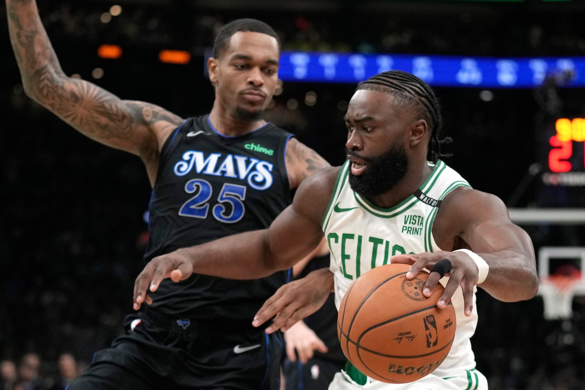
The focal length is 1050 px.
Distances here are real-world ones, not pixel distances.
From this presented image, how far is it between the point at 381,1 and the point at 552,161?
12193mm

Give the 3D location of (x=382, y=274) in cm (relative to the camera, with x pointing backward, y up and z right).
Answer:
(-351, -27, 30)

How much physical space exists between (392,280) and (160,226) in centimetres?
153

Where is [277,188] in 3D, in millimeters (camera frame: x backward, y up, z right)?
(-4699, 30, -65)

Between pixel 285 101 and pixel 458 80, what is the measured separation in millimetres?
5328

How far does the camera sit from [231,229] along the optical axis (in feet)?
14.9

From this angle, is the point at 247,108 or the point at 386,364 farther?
the point at 247,108

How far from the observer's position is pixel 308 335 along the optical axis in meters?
4.73

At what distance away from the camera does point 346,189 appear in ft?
13.4

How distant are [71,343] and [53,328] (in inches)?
37.4

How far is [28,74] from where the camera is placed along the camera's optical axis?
491 centimetres

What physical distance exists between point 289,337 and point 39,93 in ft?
5.29

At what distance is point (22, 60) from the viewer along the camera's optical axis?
193 inches

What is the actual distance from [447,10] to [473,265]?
2419 cm

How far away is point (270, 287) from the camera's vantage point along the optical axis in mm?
4587

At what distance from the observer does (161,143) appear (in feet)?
16.1

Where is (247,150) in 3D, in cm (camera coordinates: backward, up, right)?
(-477, 20, -20)

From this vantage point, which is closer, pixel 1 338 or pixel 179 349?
pixel 179 349

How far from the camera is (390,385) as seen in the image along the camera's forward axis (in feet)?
12.7

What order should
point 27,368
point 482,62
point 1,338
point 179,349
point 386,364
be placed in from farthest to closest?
point 482,62
point 1,338
point 27,368
point 179,349
point 386,364

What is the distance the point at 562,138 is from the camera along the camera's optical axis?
1459 cm

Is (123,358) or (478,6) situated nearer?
(123,358)

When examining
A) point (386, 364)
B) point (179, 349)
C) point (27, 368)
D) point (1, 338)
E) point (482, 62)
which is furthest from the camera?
point (482, 62)
